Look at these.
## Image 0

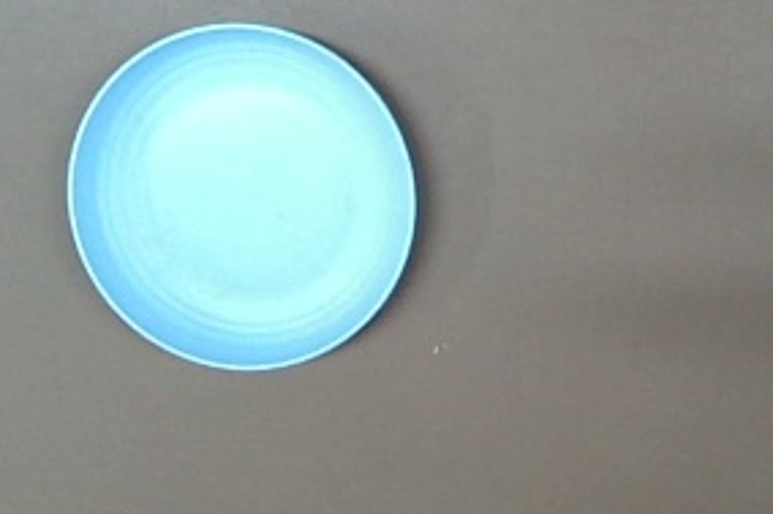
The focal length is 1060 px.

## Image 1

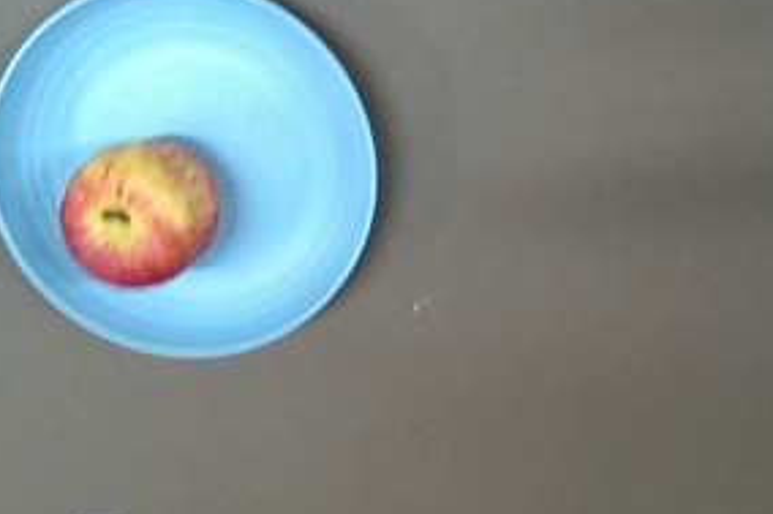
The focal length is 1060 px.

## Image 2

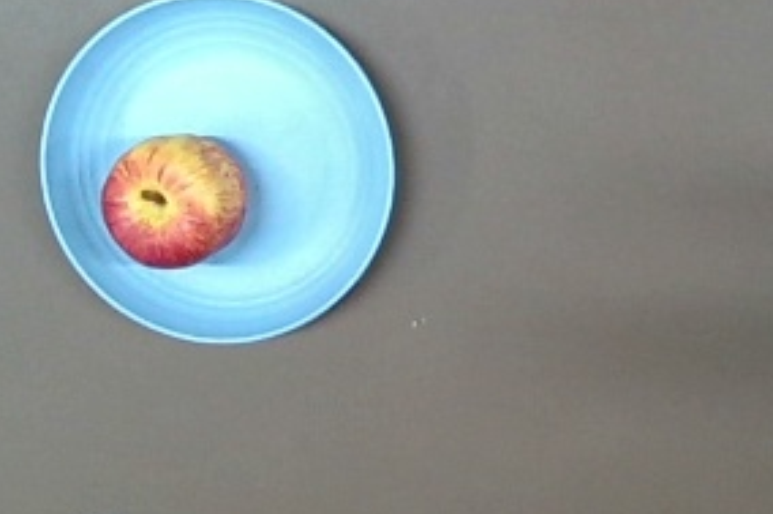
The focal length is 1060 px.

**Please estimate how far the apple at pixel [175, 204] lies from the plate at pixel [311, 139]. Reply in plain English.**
roughly 9.1 centimetres

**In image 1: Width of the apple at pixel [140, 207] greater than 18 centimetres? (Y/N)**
N

